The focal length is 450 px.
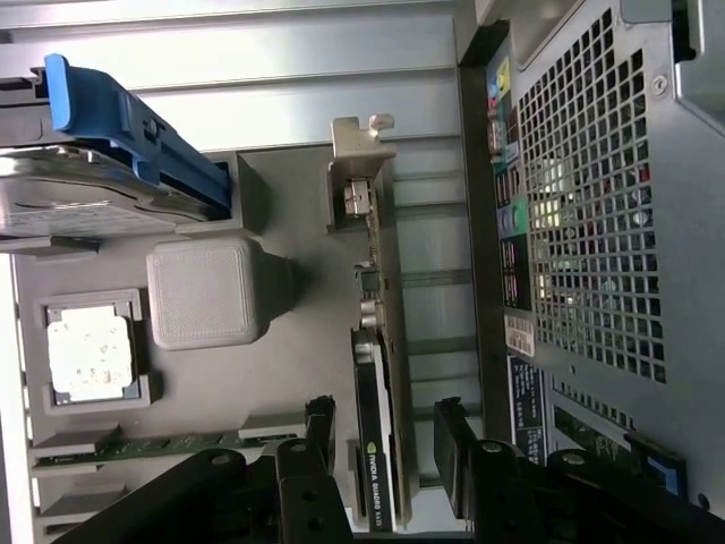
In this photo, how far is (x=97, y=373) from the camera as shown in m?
0.236

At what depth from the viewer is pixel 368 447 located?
182 mm

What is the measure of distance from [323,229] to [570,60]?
146 millimetres

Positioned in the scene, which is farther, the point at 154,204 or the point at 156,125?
the point at 154,204

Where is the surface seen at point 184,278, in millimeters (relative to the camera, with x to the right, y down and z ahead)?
(-46, 0, 115)

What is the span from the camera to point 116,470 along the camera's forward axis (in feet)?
0.828

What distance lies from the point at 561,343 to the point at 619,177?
2.87 inches

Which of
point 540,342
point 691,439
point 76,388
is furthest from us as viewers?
point 76,388

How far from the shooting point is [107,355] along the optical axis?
236 mm

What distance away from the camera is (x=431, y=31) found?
25.9 cm

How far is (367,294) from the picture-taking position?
200 mm

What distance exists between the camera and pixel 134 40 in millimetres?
258

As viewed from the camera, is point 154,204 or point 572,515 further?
point 154,204

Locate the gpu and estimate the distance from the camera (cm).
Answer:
(374, 384), 18.0 cm

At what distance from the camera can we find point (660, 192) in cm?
11.5

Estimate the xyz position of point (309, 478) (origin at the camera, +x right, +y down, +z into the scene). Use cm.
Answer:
(-1.0, 4.0, 8.8)

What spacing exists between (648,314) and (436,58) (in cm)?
19.6

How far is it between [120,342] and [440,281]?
0.180 metres
